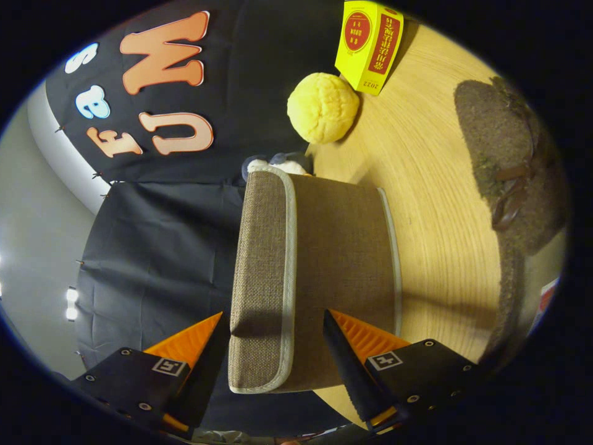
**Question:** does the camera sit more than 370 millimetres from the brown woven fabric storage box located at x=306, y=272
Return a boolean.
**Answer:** False

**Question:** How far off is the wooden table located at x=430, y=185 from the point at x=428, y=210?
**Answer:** 30 millimetres.

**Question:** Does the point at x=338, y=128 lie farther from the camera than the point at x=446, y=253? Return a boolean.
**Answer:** True

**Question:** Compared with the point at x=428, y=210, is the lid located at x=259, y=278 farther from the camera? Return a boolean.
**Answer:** False

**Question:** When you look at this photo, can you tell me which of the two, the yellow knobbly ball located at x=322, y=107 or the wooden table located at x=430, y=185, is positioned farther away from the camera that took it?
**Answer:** The yellow knobbly ball.

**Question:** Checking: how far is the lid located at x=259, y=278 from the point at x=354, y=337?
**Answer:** 81 millimetres.

